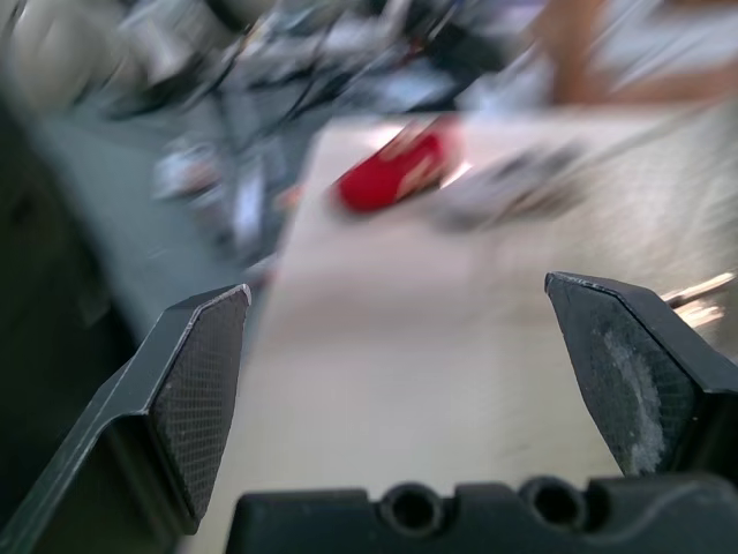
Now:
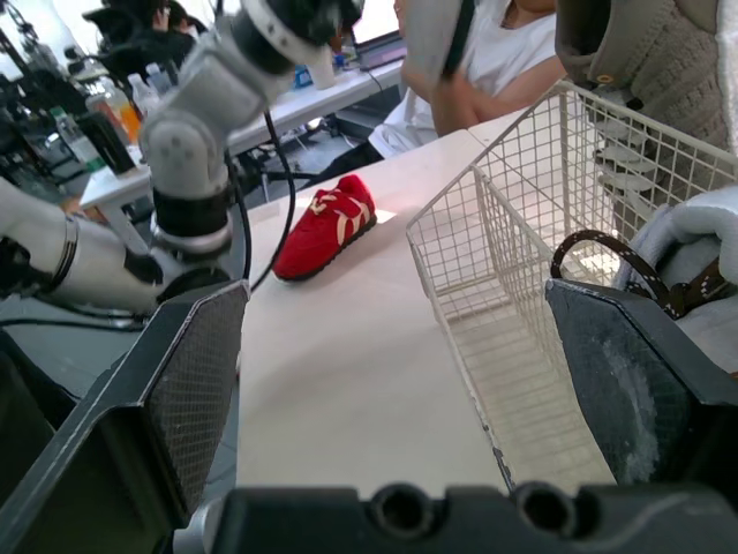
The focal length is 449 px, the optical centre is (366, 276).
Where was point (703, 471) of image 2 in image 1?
on the gripper
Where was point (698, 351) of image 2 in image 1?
on the gripper
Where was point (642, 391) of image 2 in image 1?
on the gripper
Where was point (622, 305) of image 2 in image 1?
on the gripper
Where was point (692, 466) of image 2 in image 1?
on the gripper
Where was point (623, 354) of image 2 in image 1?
on the gripper
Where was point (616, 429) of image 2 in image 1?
on the gripper
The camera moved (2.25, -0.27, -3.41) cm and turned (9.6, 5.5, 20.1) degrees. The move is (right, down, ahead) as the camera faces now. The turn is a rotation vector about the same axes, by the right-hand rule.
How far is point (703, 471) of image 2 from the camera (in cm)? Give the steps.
Match in image 1: it moves with the camera, so can't triangulate
Depth by eye ≈ 6.0 cm
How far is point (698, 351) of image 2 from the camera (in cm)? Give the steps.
Match in image 1: it moves with the camera, so can't triangulate
Depth by eye ≈ 6.5 cm
